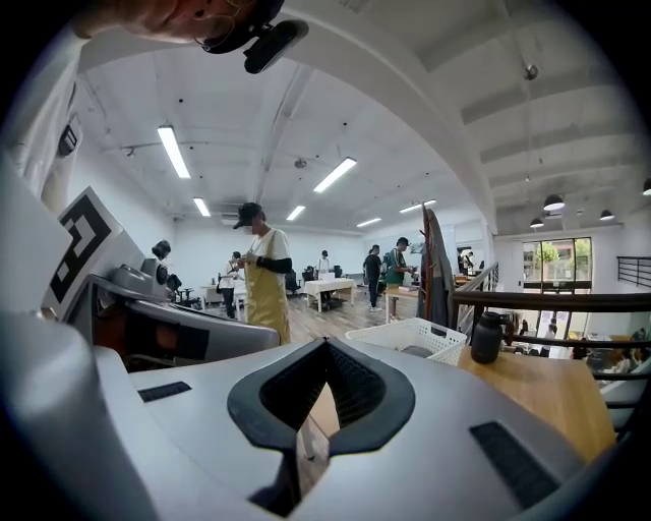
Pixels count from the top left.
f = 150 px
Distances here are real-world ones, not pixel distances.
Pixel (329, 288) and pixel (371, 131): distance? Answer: The estimated distance from pixel (371, 131) to pixel (329, 288) is 3.57 metres.
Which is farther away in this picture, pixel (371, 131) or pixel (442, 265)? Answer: Between pixel (371, 131) and pixel (442, 265), the greater distance from the camera belongs to pixel (371, 131).
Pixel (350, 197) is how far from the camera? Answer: From the lens, pixel (350, 197) is about 5.09 metres away.
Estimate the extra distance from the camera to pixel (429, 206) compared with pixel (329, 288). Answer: The additional distance from the camera to pixel (429, 206), beyond pixel (329, 288), is 0.96 metres.
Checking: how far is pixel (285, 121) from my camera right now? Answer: From the look of it, pixel (285, 121) is 1.78 metres from the camera.
